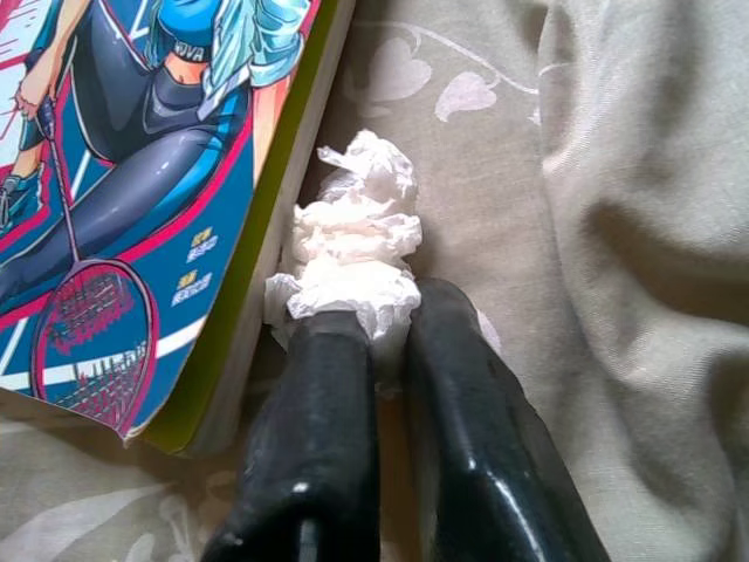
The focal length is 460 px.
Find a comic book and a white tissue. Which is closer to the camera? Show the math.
Comic book: pixel (142, 105), depth ≈ 12.6 cm
White tissue: pixel (349, 240), depth ≈ 10.4 cm
Compare the depths: 10.4 < 12.6
Closer: white tissue
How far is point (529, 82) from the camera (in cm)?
10.4
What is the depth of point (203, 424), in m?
0.093
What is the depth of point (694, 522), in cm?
7.6
